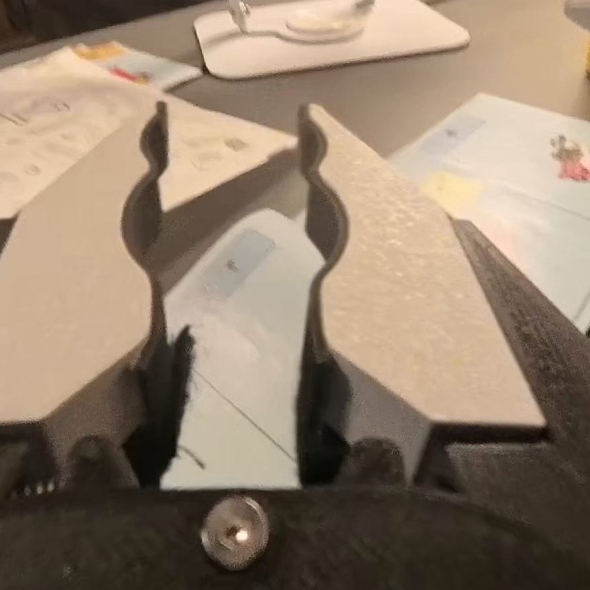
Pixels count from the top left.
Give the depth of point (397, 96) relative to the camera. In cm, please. 36.9 cm
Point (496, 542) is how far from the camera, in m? 0.059 m
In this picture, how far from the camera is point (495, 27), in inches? 17.9 in
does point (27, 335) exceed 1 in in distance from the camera yes
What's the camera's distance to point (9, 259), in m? 0.082 m
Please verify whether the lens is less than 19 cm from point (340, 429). yes
